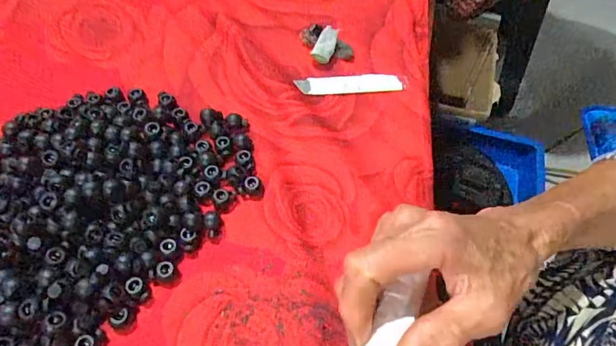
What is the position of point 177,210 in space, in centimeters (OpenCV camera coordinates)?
(-9.8, 2.8, 32.4)

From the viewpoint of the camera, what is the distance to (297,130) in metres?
0.377

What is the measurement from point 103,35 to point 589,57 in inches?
62.40

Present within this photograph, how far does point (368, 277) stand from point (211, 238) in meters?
0.160

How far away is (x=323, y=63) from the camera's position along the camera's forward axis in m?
0.423

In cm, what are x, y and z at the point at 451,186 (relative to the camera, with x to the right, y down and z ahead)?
(23.5, 2.2, 70.5)

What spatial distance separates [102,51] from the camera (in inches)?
16.89

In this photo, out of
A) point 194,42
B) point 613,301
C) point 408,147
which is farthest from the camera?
point 194,42

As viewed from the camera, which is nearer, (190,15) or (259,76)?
(259,76)

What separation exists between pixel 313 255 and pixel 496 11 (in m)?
0.709

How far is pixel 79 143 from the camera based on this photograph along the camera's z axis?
32.9cm

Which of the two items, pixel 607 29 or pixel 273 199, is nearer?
pixel 273 199

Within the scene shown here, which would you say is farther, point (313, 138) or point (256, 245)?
point (313, 138)

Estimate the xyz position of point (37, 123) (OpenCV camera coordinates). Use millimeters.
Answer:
(-217, -40, 347)

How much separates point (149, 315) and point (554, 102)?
168.1 centimetres

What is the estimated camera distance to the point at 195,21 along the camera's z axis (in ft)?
1.485

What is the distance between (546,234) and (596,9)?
1407mm

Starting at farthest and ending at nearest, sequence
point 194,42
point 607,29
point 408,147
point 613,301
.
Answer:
point 607,29 > point 194,42 > point 408,147 > point 613,301

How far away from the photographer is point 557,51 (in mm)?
1435

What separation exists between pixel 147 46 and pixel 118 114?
10.9cm

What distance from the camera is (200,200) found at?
334 mm

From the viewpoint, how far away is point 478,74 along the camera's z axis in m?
0.901

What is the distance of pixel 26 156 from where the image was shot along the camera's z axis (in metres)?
0.319
